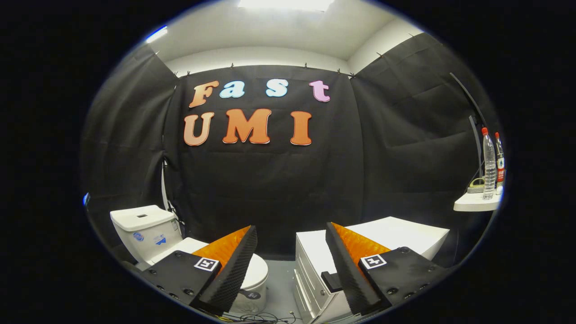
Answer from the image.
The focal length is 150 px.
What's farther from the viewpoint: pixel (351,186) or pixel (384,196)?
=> pixel (351,186)
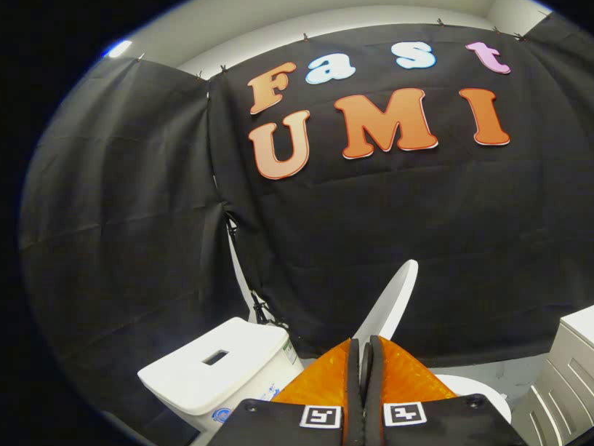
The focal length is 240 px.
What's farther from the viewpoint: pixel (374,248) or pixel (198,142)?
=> pixel (198,142)
